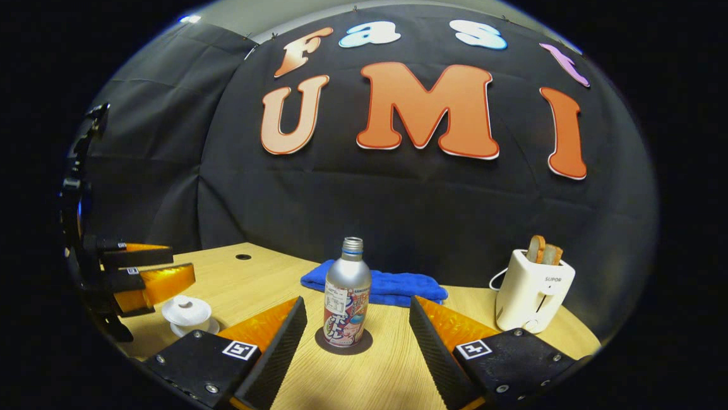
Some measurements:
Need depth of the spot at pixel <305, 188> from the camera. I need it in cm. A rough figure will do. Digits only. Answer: 56
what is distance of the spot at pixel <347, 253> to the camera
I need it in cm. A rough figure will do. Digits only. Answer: 22
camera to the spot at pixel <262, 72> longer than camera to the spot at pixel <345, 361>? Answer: yes
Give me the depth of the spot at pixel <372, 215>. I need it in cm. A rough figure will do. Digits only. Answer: 50
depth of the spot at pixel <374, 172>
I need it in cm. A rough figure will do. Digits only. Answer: 49
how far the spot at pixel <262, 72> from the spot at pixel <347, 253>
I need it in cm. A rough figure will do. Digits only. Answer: 95
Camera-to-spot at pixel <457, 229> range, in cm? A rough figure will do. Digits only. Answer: 45
